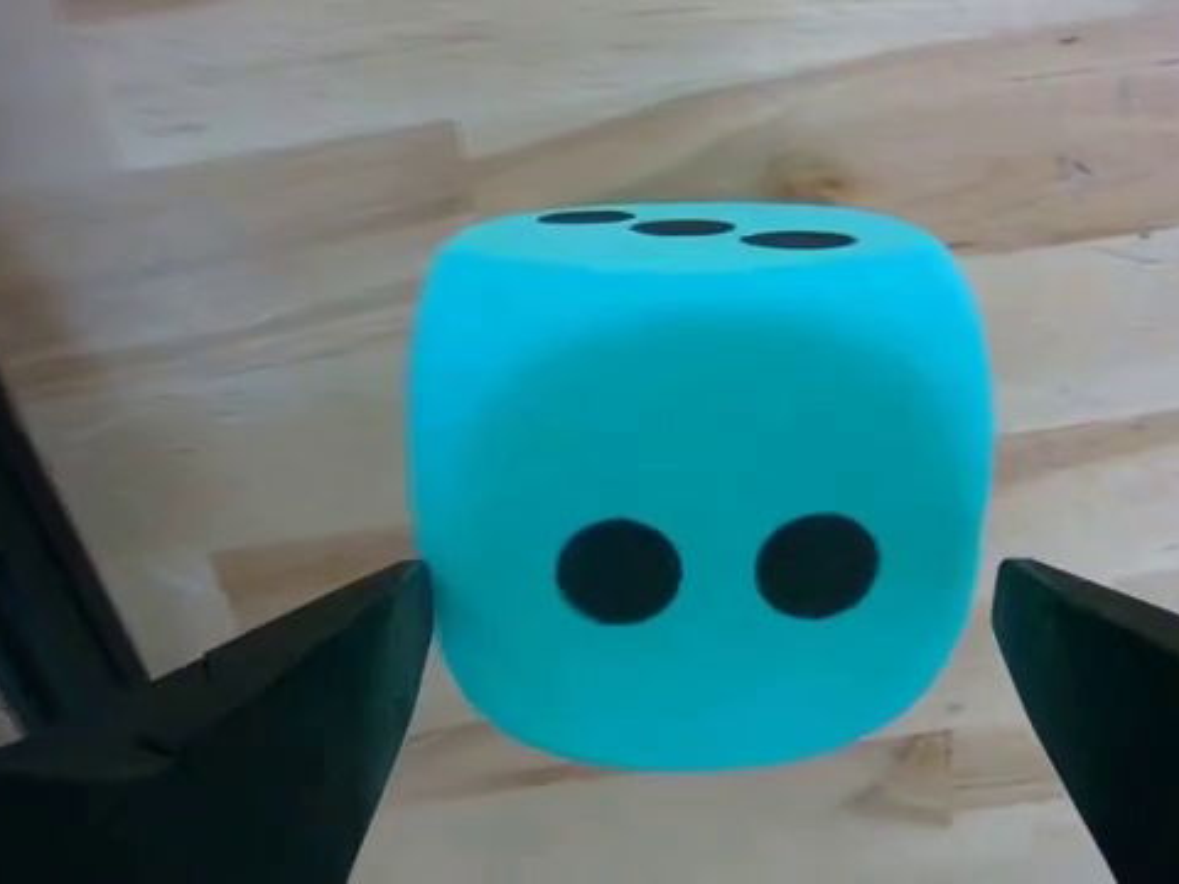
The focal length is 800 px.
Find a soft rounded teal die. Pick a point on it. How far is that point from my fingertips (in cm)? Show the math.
Where the fingertips would meet: pixel (719, 587), depth ≈ 11.0 cm
Soft rounded teal die: pixel (698, 480), depth ≈ 9.3 cm
Forward = object depth − fingertip depth = 9.3 − 11.0 = -1.7 cm
Right of the fingertips ≈ -0.4 cm
Down from the fingertips ≈ -1.5 cm
Distance = √(forward² + right² + down²) = √((-1.7)² + (-0.4)² + (-1.5)²) = 2.3 cm
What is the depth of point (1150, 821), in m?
0.078
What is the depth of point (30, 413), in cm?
17.5
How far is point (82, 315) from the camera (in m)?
0.166
